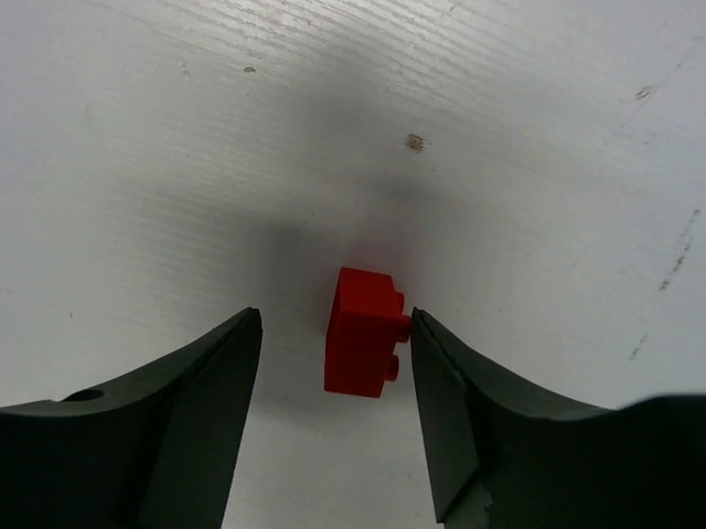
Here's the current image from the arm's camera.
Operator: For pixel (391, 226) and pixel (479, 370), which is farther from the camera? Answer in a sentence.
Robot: That's pixel (391, 226).
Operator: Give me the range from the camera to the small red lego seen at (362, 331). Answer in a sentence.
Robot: It's roughly 133 millimeters from the lens.
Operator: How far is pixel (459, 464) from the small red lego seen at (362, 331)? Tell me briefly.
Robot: approx 56 millimeters
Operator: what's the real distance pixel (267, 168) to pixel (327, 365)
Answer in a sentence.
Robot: It's about 68 millimeters.
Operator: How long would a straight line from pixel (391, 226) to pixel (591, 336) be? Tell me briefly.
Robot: Around 97 millimeters.
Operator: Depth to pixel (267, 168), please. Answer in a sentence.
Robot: It's roughly 143 millimeters from the lens.
